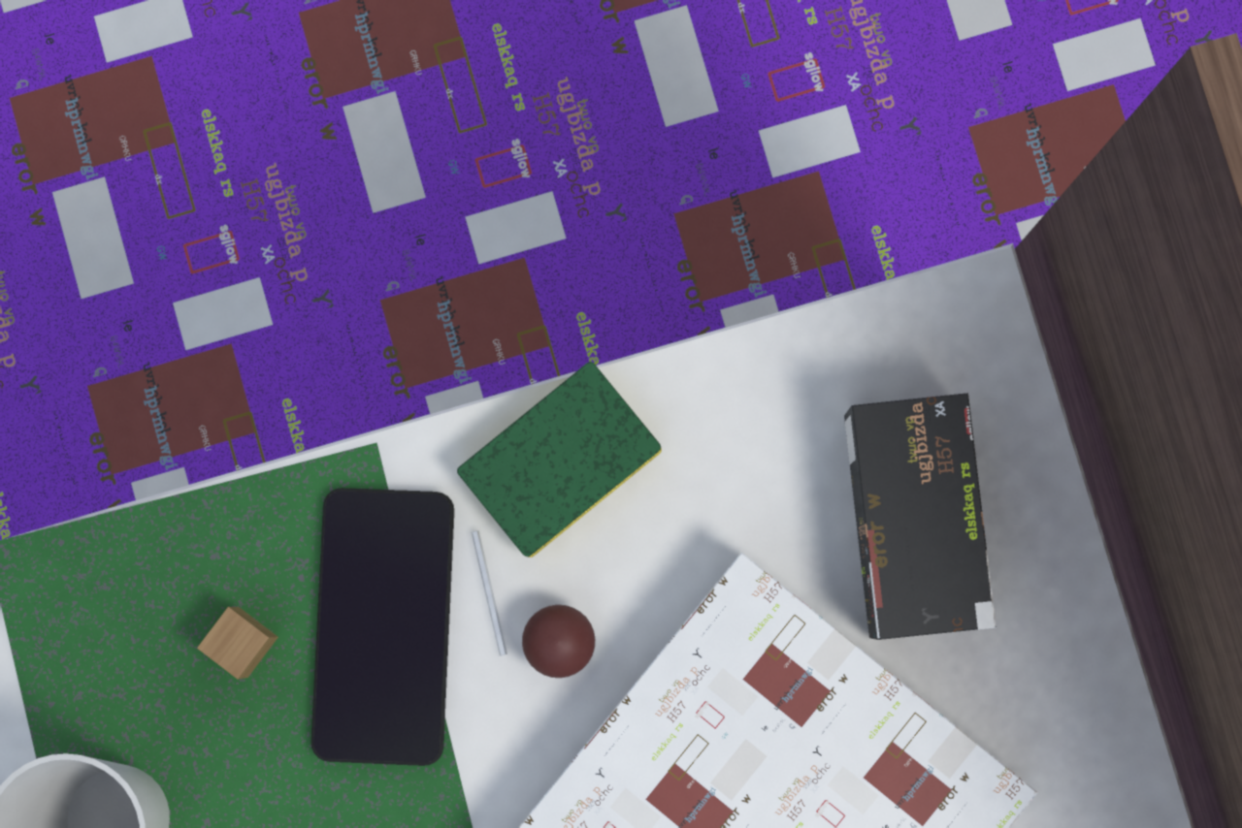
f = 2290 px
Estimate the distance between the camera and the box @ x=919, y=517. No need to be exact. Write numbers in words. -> one hundred twenty-eight centimetres
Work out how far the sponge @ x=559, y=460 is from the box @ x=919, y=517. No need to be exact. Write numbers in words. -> twenty-one centimetres
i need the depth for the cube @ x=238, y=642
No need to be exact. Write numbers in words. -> one hundred thirty-three centimetres
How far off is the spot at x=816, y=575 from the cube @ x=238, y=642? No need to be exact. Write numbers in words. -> thirty-four centimetres
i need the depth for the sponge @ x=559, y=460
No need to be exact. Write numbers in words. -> one hundred thirty-three centimetres
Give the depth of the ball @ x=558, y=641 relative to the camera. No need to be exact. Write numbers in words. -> one hundred thirty-one centimetres
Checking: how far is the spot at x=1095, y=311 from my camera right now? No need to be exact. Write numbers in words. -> one hundred twenty-nine centimetres
